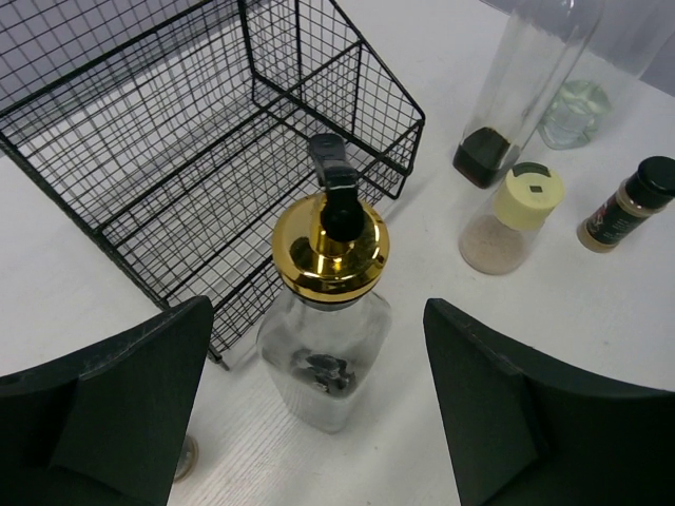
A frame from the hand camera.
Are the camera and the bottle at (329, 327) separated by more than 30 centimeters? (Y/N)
N
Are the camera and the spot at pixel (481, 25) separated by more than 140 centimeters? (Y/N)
N
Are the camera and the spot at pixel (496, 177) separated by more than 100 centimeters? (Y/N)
N
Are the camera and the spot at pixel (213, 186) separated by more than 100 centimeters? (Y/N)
N
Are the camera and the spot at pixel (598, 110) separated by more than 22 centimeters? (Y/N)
Y
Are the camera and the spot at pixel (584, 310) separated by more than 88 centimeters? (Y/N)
N
